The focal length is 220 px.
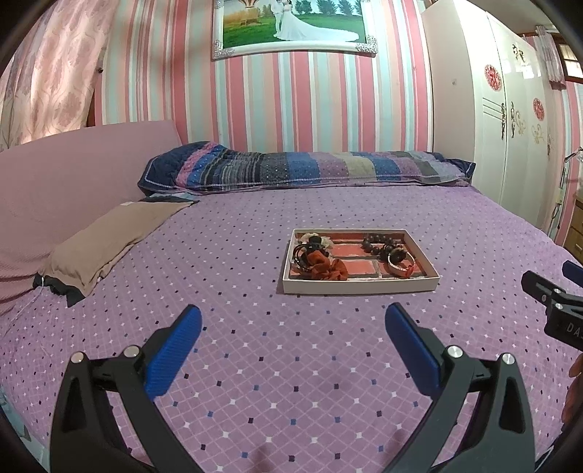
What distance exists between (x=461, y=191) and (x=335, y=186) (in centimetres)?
85.2

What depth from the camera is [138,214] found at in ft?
2.746

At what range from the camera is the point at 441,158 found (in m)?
1.452

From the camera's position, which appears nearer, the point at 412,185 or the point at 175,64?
the point at 412,185

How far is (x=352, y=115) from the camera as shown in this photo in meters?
1.599

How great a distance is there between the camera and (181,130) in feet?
5.440

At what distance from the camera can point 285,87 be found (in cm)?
150.9

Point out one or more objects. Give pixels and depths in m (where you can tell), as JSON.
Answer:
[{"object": "purple bedspread", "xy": [292, 364], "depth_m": 0.290}, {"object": "dark beaded bracelet", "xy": [377, 246]}, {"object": "striped pillow", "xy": [310, 167], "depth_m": 1.199}, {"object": "orange scrunchie", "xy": [326, 267], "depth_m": 0.432}, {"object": "shallow white tray", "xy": [359, 286], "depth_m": 0.417}]

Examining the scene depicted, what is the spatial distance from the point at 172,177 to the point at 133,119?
627 mm

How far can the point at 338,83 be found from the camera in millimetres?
1480

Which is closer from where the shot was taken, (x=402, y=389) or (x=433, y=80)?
(x=402, y=389)

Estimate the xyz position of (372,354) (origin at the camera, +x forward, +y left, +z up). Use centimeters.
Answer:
(29.3, -12.3, -17.7)

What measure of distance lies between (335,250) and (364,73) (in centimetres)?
170.3

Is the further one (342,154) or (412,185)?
(342,154)

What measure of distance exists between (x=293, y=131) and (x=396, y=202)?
1.129m

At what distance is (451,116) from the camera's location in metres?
1.262

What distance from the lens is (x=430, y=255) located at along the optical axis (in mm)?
532

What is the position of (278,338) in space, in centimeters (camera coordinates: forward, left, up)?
(33.7, 2.1, -16.2)
